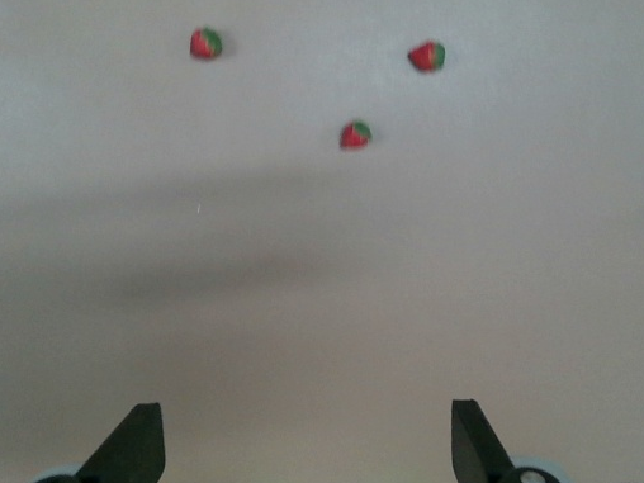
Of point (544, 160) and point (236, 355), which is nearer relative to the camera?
point (544, 160)

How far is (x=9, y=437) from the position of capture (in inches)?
26.76

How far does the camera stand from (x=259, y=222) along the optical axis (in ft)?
1.961

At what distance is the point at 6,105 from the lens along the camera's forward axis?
57.0cm

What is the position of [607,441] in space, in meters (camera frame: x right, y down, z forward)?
(0.394, 0.276, 0.661)

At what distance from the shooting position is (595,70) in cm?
53.8

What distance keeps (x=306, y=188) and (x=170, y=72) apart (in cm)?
20.1

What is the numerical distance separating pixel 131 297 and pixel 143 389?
12.9 centimetres

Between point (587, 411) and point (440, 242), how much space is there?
317 mm

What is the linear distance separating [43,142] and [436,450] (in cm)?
63.5

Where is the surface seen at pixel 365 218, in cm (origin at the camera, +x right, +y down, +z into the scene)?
(5.3, -2.8, 59.3)

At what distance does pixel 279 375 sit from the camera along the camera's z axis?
2.128 ft

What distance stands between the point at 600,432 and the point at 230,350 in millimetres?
514

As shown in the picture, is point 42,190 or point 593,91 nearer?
point 593,91

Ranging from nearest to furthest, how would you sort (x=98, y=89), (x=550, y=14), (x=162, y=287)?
(x=550, y=14) < (x=98, y=89) < (x=162, y=287)

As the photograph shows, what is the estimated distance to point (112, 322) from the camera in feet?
2.086

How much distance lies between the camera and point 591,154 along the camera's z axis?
1.846 ft

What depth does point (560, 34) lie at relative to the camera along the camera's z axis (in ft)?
1.737

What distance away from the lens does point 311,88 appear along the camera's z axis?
0.556 meters

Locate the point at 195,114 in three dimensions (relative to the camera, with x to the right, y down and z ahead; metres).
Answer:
(-0.145, -0.146, 0.567)

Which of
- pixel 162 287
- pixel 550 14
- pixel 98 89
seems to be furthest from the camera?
pixel 162 287

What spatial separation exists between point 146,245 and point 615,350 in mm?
615
